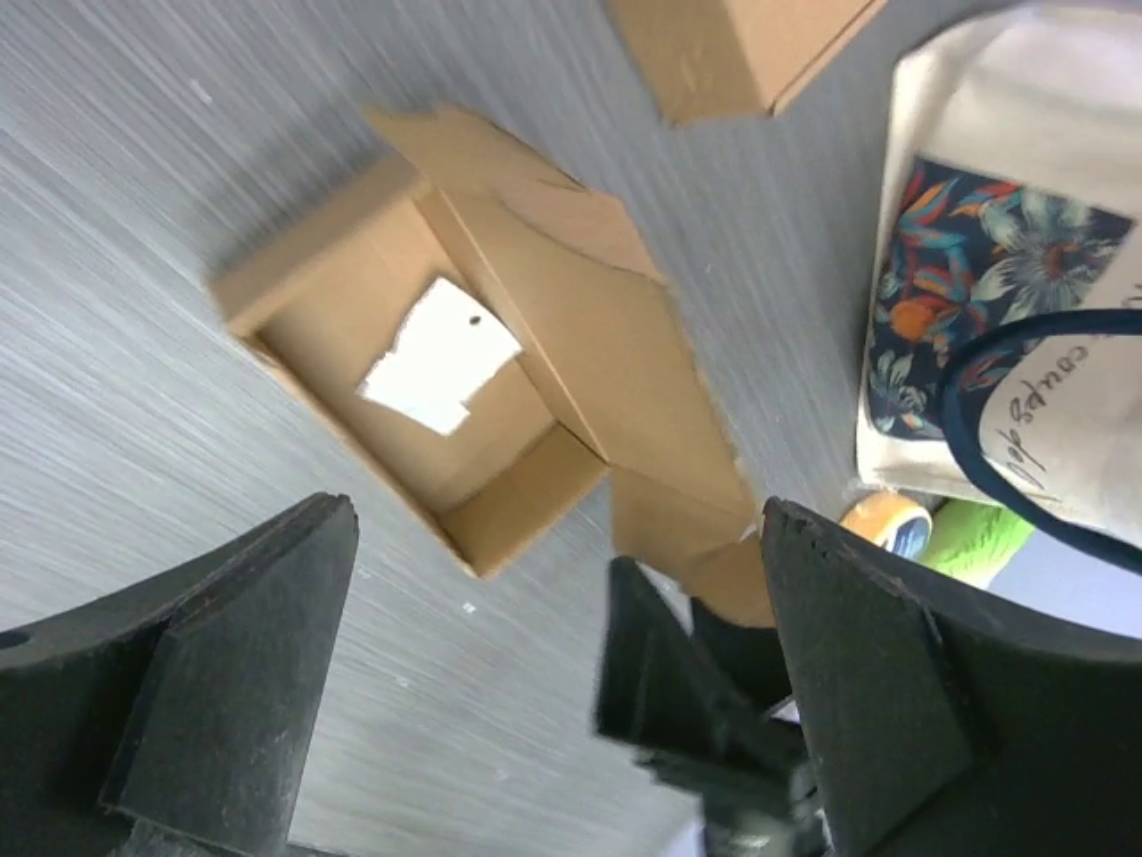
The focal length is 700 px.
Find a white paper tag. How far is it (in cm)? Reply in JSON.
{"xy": [450, 349], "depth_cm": 33.8}
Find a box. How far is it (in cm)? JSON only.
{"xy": [600, 397], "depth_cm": 31.0}
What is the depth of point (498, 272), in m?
0.291
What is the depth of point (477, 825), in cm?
55.0
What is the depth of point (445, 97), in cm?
29.1
